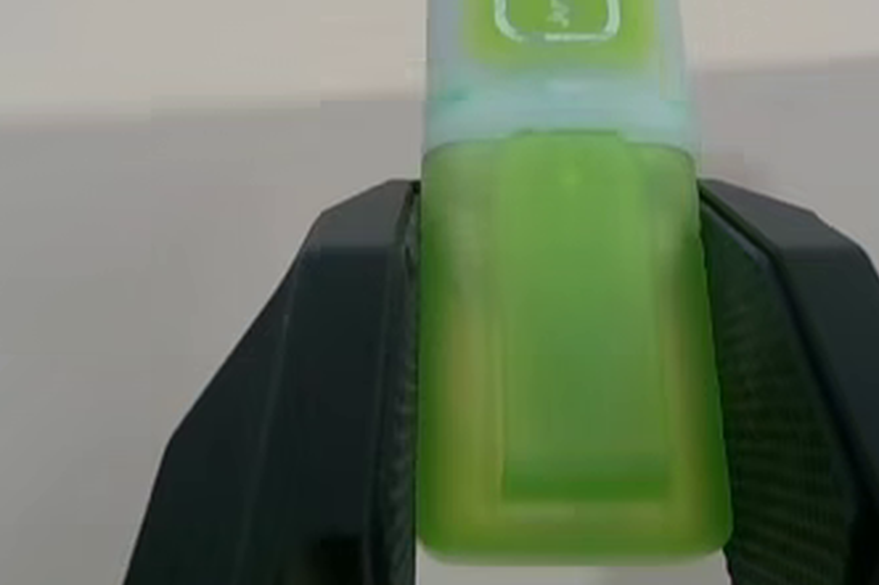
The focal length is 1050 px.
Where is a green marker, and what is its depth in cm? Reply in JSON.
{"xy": [570, 393], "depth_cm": 8.5}
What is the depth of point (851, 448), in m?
0.063
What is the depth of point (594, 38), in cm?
10.2
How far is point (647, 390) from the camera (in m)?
0.085
